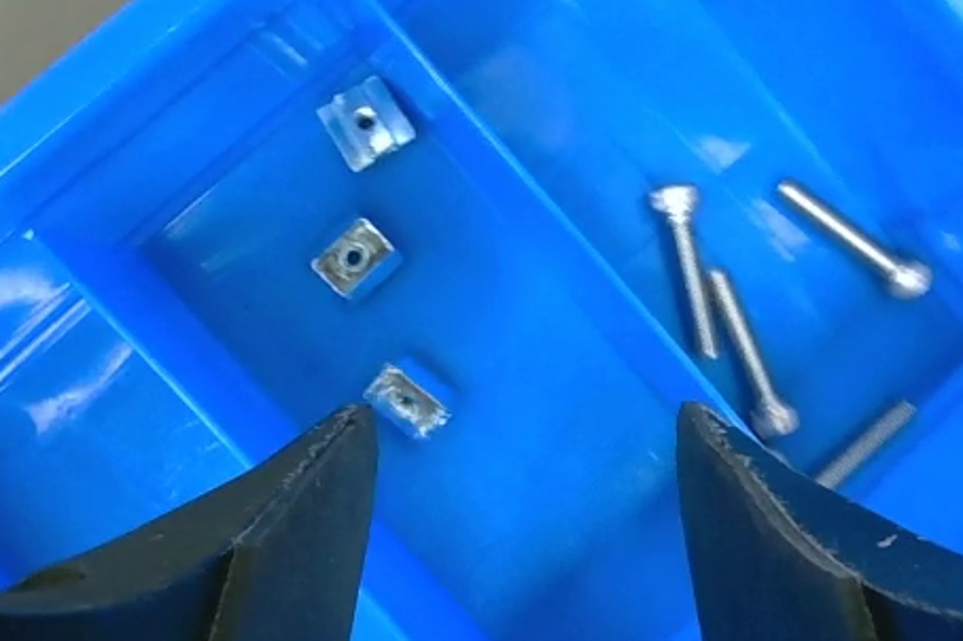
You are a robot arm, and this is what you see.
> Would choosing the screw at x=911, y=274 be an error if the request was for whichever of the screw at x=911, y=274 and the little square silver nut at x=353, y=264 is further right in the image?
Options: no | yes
no
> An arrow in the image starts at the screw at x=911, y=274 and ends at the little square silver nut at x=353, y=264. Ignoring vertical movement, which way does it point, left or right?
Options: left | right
left
